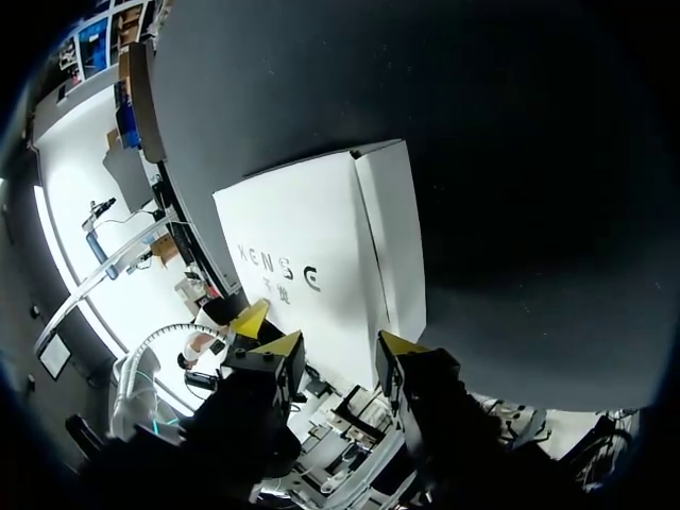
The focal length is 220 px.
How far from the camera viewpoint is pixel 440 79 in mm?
69

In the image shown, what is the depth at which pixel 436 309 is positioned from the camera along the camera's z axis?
14.5 centimetres

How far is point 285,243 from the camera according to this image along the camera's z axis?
0.124m

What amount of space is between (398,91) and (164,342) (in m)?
3.773

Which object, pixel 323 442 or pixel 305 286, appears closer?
pixel 305 286

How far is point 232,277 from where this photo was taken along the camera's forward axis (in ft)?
1.806

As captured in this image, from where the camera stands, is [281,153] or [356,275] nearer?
[356,275]

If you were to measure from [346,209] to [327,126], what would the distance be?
0.233ft

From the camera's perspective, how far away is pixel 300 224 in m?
0.107

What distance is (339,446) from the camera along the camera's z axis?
4.060 meters

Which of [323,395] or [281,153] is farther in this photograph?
[323,395]

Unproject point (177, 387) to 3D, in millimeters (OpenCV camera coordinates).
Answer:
(-2595, 2073, 2342)

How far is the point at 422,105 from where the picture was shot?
0.083 m

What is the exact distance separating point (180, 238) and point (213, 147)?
3.829ft

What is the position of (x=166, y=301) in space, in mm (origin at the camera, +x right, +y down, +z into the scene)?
(-2593, 669, 2489)

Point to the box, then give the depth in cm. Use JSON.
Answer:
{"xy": [320, 256], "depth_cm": 10.7}

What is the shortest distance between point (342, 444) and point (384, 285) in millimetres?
6115

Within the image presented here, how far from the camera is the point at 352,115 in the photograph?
0.355 feet
